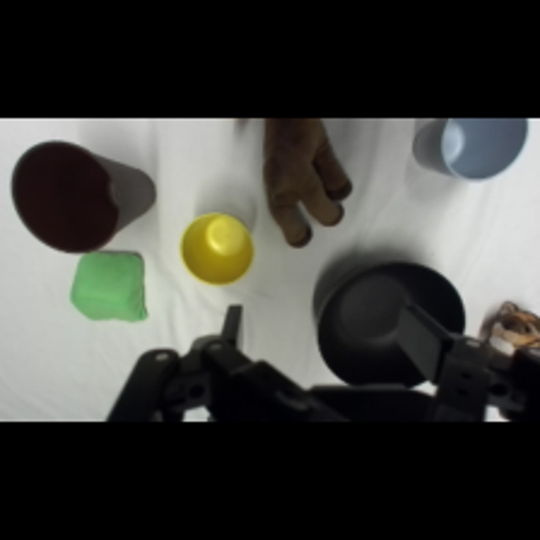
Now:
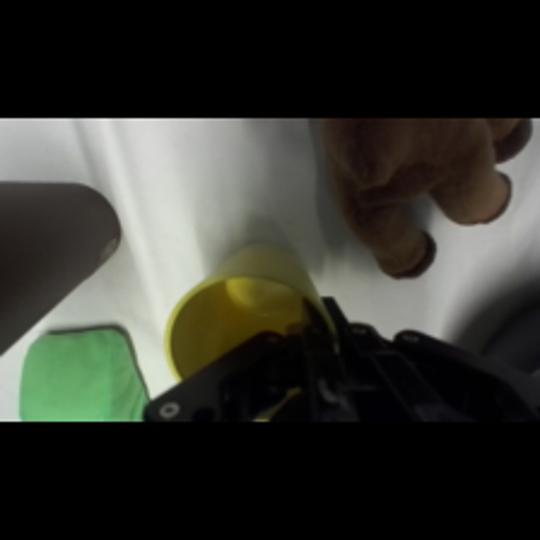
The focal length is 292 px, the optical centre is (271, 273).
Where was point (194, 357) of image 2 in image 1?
[192, 258]
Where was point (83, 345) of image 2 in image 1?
[117, 260]
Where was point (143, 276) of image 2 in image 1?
[161, 226]
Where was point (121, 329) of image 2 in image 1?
[140, 256]
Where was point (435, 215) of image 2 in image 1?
[315, 219]
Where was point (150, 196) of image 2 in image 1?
[176, 183]
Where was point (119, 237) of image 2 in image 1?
[154, 202]
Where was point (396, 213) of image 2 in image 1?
[289, 210]
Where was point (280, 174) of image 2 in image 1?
[245, 186]
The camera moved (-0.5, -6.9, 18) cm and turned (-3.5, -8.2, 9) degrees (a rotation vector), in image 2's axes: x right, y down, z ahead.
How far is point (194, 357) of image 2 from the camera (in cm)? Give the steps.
Same point in image 1: (192, 258)
Lens distortion: small
With the camera's turn undone = (192, 258) rotated by (3.5, 8.2, -9) degrees = (232, 250)
Parallax in y = 250 - 357 = -107 px
Pixels from centre = 250 - 273 = -23 px
Depth = (focal length × move down - pixels from centre × move ahead) / parallax = (292 × (-6.9) - (-23) × 18) / (-107) = (-2014.8 - (-414)) / (-107) = -1600.8 / (-107) = 15.0 cm
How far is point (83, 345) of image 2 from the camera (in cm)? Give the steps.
Same point in image 1: (117, 260)
Lens distortion: small
With the camera's turn undone = (117, 260) rotated by (3.5, 8.2, -9) degrees = (165, 263)
Parallax in x = 165 - 83 = 82 px
Pixels from centre = 165 - 271 = -106 px
Depth = (focal length × move right - pixels from centre × move ahead) / parallax = (292 × (-0.5) - (-106) × 18) / 82 = (-146 - (-1908)) / 82 = 1762 / 82 = 21.5 cm
